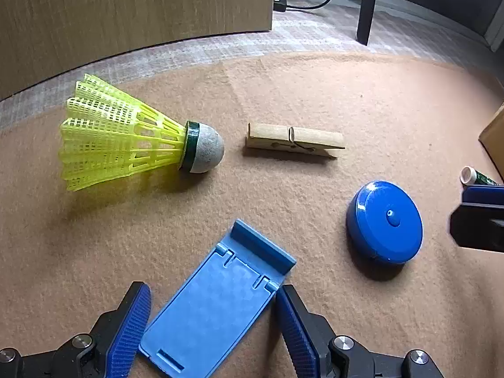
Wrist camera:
If the round blue tape measure is struck on the side facing away from the yellow shuttlecock, which way does it get knocked from the camera's view, right or left?
Left.
Would pushing the wooden clothespin to the right, as seen from the camera, move it toward the yellow shuttlecock?
No.
Which way would a fan aimed from the round blue tape measure at the wooden clothespin push the air, left or right as seen by the camera?
Left.
